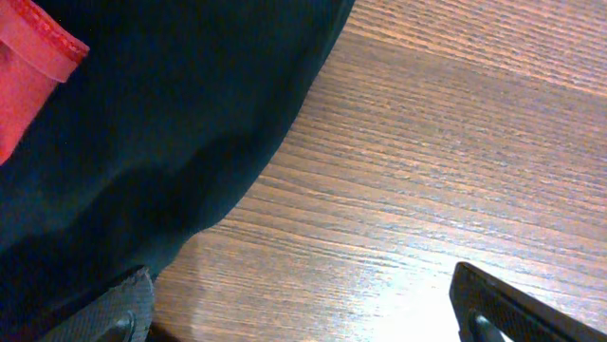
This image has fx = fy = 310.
(1) What's the camera depth reading for the spot at 386,254? Give it in millimetres.
Solution: 151
(2) How far off is the spot at 477,103 from whoever took this picture? Give it in millimetres.
Solution: 145
(3) Give me the direct distance from the spot at 317,93 to the spot at 421,46. Give it in millimetres.
Solution: 53
(4) How much distance separates the camera from the spot at 182,220? Give it in millimetres.
Solution: 123
(5) At what distance from the camera does the spot at 317,93 appear? Give it in millimetres.
Solution: 139
